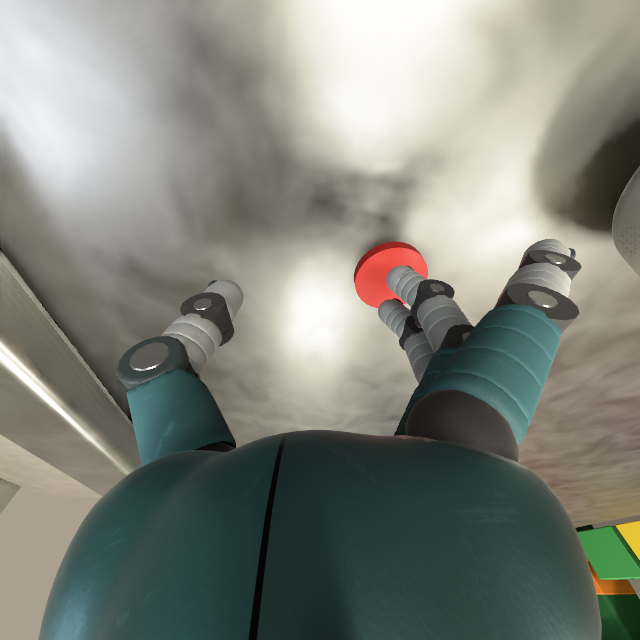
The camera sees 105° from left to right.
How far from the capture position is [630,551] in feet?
5.093

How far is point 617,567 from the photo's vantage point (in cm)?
158.6

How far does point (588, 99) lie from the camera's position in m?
0.119

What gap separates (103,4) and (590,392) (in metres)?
0.511

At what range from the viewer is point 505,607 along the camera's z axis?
25 mm

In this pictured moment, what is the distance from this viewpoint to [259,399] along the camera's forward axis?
0.997ft

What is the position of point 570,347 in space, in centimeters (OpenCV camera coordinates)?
(24.8, 2.7, 24.3)

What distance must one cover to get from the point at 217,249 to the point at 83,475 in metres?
0.405

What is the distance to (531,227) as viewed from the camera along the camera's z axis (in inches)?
6.36

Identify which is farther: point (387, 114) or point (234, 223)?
point (234, 223)

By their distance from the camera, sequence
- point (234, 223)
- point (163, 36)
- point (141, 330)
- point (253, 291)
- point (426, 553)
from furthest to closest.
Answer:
1. point (141, 330)
2. point (253, 291)
3. point (234, 223)
4. point (163, 36)
5. point (426, 553)

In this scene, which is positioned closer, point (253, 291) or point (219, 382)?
point (253, 291)

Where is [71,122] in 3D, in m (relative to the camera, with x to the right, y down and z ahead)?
(-0.126, -0.100, 0.124)

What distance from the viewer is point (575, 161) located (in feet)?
0.449

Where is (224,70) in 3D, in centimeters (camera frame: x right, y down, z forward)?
(-4.4, -11.4, 11.2)

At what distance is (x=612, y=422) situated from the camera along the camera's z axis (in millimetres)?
353

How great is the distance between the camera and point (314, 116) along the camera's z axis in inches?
4.84

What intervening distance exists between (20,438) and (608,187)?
53.9 cm

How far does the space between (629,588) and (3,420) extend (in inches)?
130.60

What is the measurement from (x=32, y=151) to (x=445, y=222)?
239mm

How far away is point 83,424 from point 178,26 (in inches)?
12.90

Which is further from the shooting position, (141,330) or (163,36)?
(141,330)

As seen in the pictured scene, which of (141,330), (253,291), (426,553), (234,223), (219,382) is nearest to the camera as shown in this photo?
(426,553)
